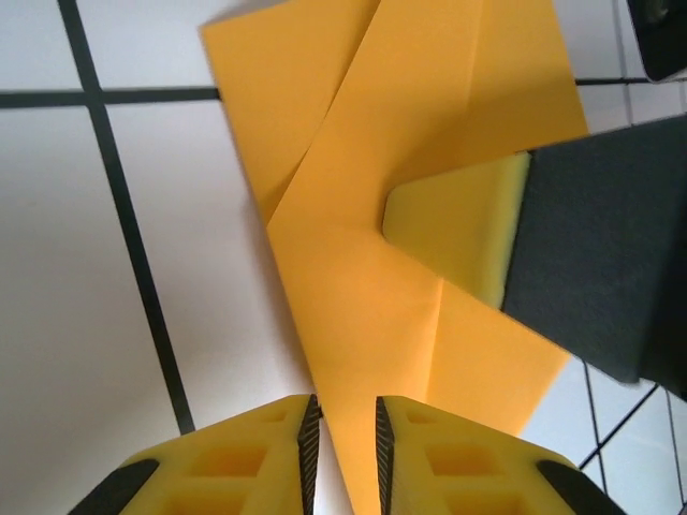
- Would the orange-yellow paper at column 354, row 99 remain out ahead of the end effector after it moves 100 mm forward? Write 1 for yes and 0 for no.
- 0
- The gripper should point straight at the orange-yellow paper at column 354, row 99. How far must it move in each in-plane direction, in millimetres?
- right by 2 mm, up by 59 mm
